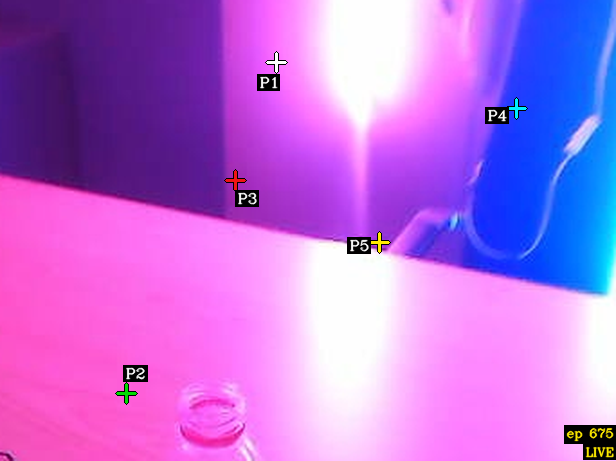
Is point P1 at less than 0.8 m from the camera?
No

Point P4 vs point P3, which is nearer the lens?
Point P4

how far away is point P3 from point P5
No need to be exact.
Around 0.3 m

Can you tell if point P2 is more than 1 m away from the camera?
No

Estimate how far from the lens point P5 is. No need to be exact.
Around 1.7 m

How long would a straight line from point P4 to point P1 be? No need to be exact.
Around 0.5 m

